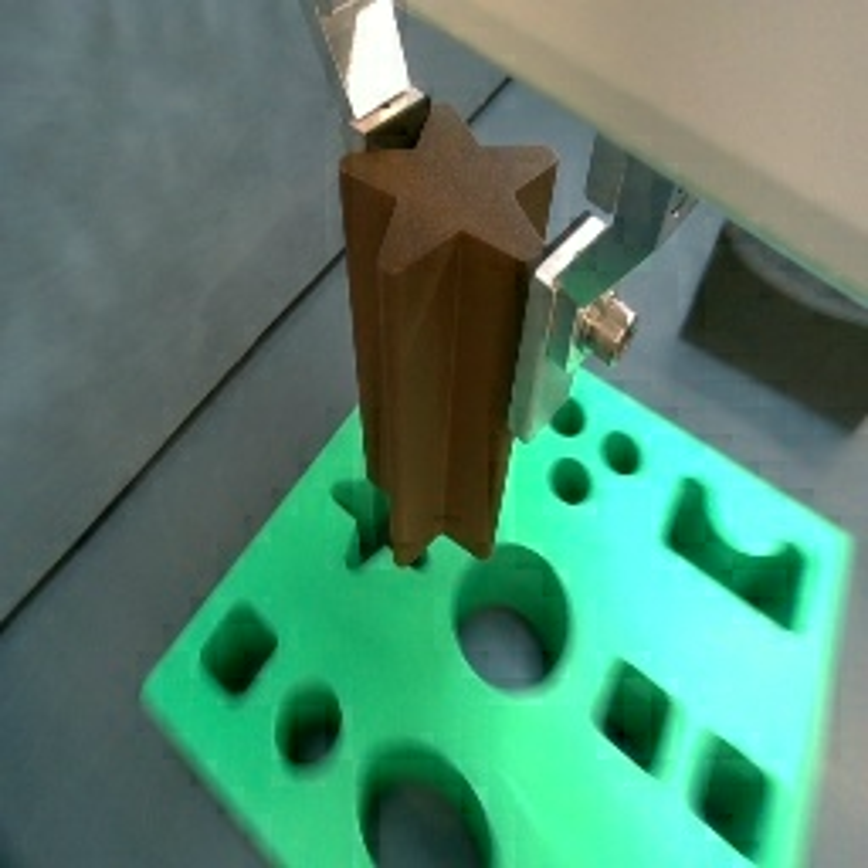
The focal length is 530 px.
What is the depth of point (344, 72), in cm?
12.2
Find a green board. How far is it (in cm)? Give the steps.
Position in the image: (683, 612)
Edge pixels: (194, 620), (839, 620)
Size in pixels = 839 - 194 = 645 px
Real size ≈ 28.3 cm
Distance = focal length × real size / size in pixels = 530 × 28.3 / 645 = 23.3 cm
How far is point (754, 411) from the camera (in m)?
0.355
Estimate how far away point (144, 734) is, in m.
0.253
